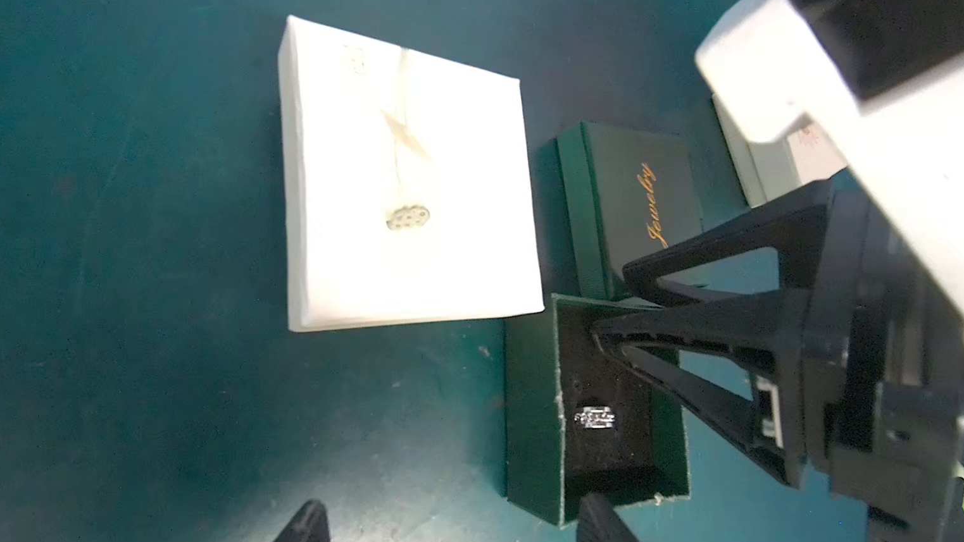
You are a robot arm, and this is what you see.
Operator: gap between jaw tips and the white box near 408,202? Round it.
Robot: 8 centimetres
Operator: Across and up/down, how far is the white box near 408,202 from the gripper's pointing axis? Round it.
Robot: 2 centimetres left; 4 centimetres up
